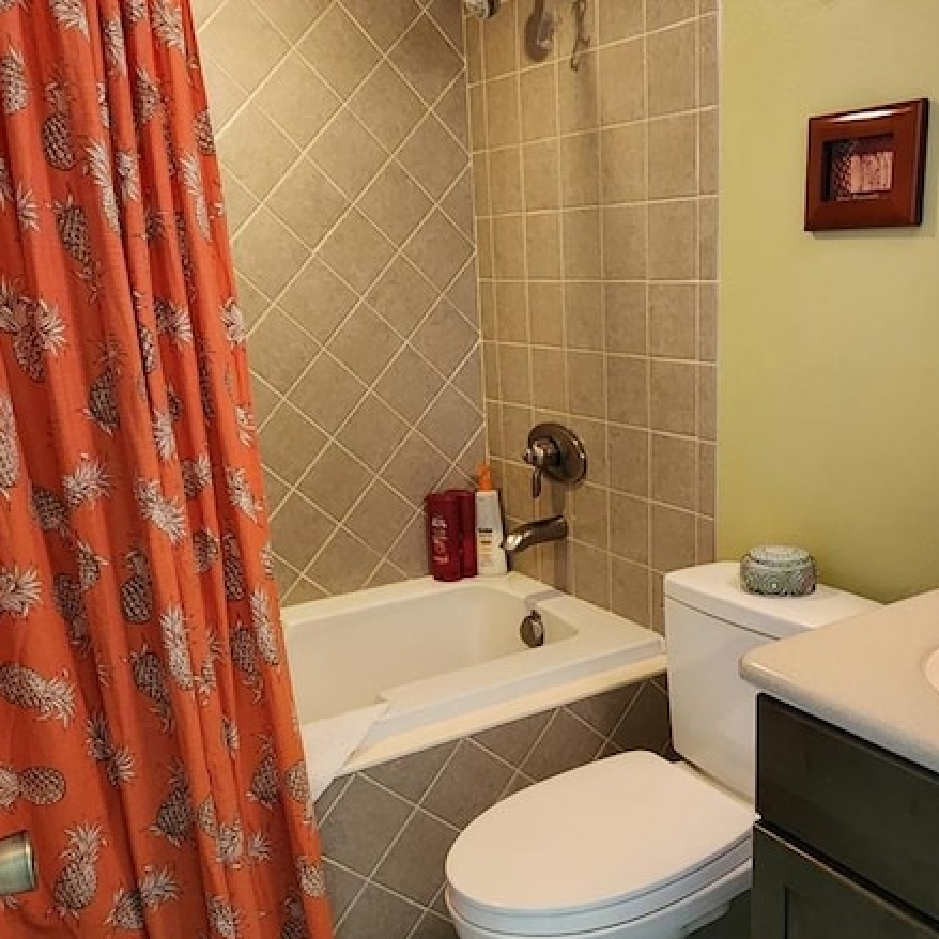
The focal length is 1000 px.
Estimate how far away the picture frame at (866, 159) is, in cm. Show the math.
Opposite edges: (868, 108), (867, 231)
Real size: about 19.6 cm
Apparent size = sqrt((868 - 867)^2 + (231 - 108)^2) = 123 px
Depth = focal length * real size / apparent size = 1000 * 19.6 / 123 = 159.3 cm
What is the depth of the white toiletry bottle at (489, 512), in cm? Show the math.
Opposite edges: (487, 463), (492, 576)
Real size: about 30.8 cm
Apparent size = sqrt((492 - 487)^2 + (576 - 463)^2) = 113 px
Depth = focal length * real size / apparent size = 1000 * 30.8 / 113 = 272.6 cm
